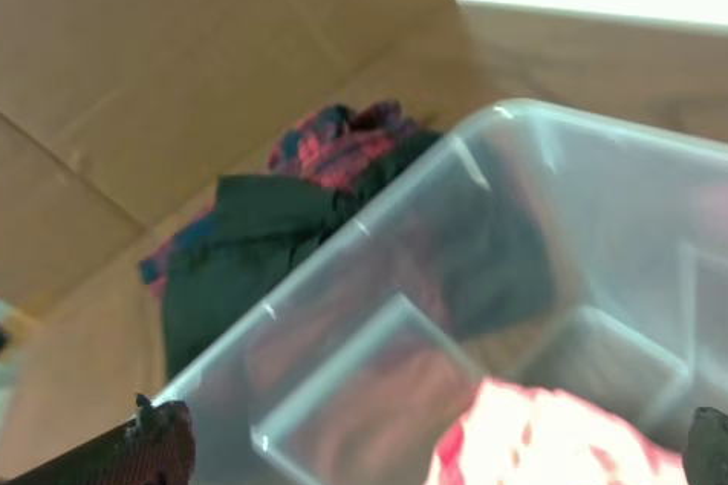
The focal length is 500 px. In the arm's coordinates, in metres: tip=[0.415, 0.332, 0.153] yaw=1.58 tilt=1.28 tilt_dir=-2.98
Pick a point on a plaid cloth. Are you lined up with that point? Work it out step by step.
Plaid cloth: pixel (340, 138)
Going straight down, the gripper lands: below the picture
Gap right in the picture ≈ -0.147 m
Gap up in the picture ≈ 0.368 m
Picture right, in the arm's axes = (cos(yaw), sin(yaw)) = (cos(1.58), sin(1.58)) = (-0.009, 1.000)
Picture up, in the arm's axes = (-sin(yaw), cos(yaw)) = (-1.000, -0.009)
Move = gap right × picture right + gap up × picture up = -0.147 × (-0.009, 1.000) + 0.368 × (-1.000, -0.009) = (-0.367, -0.150) m
Target = tip + move = (0.415, 0.332) + (-0.367, -0.150) = (0.048, 0.182) m
Length of the move = √((-0.367)² + (-0.150)²) = 0.396 m
Lined up (within 0.02 m)? 0.396 ≥ 0.02, so no
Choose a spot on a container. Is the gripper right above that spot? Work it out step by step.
Container: pixel (643, 266)
Going straight down, the gripper lands: below the picture
Gap right in the picture ≈ 0.051 m
Gap up in the picture ≈ 0.103 m
Picture right, in the arm's axes = (cos(yaw), sin(yaw)) = (cos(1.58), sin(1.58)) = (-0.009, 1.000)
Picture up, in the arm's axes = (-sin(yaw), cos(yaw)) = (-1.000, -0.009)
Move = gap right × picture right + gap up × picture up = 0.051 × (-0.009, 1.000) + 0.103 × (-1.000, -0.009) = (-0.103, 0.050) m
Target = tip + move = (0.415, 0.332) + (-0.103, 0.050) = (0.312, 0.382) m
Length of the move = √((-0.103)² + 0.050²) = 0.114 m
Lined up (within 0.02 m)? 0.114 ≥ 0.02, so no
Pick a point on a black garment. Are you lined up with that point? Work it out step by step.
Black garment: pixel (279, 213)
Going straight down, the gripper lands: below the picture
Gap right in the picture ≈ -0.191 m
Gap up in the picture ≈ 0.281 m
Picture right, in the arm's axes = (cos(yaw), sin(yaw)) = (cos(1.58), sin(1.58)) = (-0.009, 1.000)
Picture up, in the arm's axes = (-sin(yaw), cos(yaw)) = (-1.000, -0.009)
Move = gap right × picture right + gap up × picture up = -0.191 × (-0.009, 1.000) + 0.281 × (-1.000, -0.009) = (-0.279, -0.194) m
Target = tip + move = (0.415, 0.332) + (-0.279, -0.194) = (0.136, 0.138) m
Length of the move = √((-0.279)² + (-0.194)²) = 0.340 m
Lined up (within 0.02 m)? 0.340 ≥ 0.02, so no
